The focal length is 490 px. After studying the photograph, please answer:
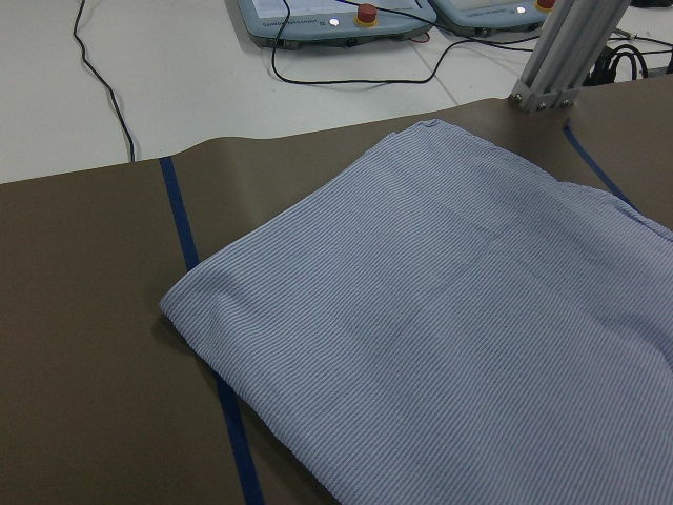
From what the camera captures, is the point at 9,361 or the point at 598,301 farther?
the point at 598,301

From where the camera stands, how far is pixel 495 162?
1.547 feet

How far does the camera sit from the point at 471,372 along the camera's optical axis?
0.342 metres

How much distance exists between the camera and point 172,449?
292mm

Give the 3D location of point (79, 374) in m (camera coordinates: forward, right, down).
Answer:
(0.312, -0.165, 0.076)

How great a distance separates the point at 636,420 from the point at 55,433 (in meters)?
0.377

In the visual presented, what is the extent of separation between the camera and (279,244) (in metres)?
0.385

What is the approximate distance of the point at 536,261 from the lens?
0.408 metres

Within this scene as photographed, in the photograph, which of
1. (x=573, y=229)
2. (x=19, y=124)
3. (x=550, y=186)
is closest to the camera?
(x=573, y=229)

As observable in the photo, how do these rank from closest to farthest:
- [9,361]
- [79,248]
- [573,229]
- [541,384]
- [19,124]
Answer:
1. [9,361]
2. [541,384]
3. [79,248]
4. [573,229]
5. [19,124]

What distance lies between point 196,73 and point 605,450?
632 mm

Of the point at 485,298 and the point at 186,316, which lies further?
the point at 485,298

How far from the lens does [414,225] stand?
1.361ft

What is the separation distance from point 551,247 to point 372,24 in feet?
1.559

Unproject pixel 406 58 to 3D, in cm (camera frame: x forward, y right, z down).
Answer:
(74.8, 10.6, -30.1)

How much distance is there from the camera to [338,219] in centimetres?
40.9

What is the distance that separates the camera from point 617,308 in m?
0.389

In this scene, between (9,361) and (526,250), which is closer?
(9,361)

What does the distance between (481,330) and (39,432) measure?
29.7 cm

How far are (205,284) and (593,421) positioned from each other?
0.285 m

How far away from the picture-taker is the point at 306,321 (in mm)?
349

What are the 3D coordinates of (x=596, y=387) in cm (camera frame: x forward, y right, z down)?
(34.7, 18.5, 9.4)

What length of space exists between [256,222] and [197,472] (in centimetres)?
19.2
